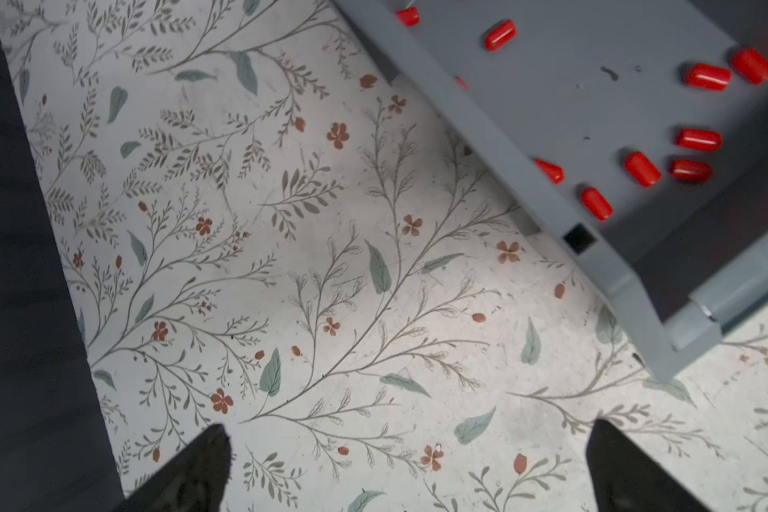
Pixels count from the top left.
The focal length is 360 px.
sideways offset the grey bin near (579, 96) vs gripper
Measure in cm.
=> right by 10
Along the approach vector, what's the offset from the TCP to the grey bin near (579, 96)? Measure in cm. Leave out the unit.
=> 16
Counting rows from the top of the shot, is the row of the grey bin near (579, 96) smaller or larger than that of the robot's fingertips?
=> smaller
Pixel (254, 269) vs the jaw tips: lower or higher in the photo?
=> higher
